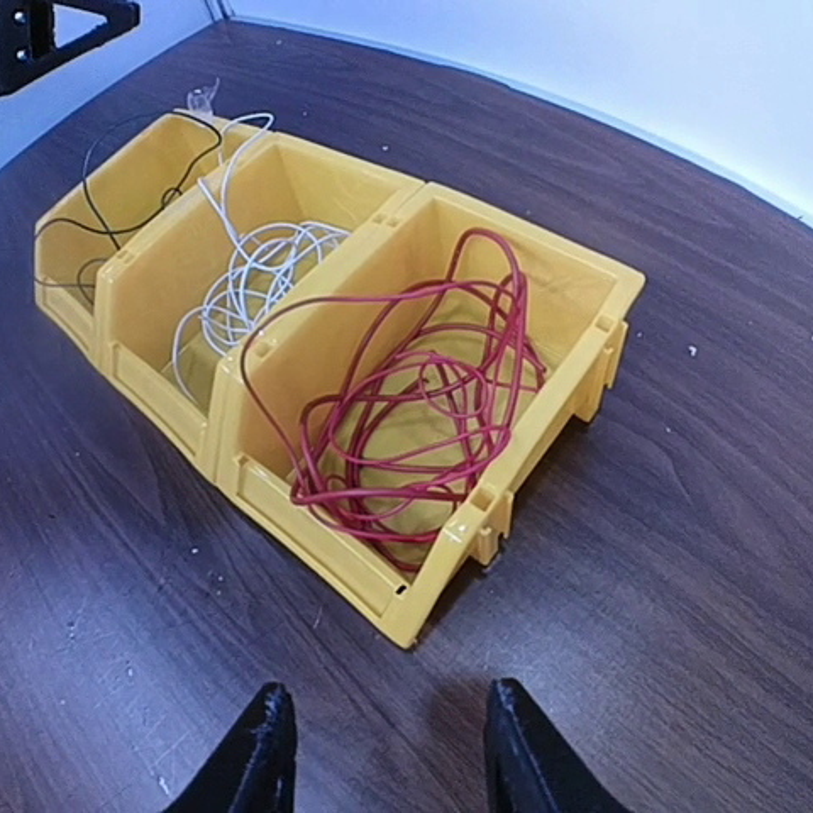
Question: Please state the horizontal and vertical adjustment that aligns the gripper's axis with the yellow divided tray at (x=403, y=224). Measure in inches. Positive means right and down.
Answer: (0.3, -2.3)

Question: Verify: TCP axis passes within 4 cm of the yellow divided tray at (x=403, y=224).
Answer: no

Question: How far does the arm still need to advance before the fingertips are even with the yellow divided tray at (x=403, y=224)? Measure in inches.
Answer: 8.4

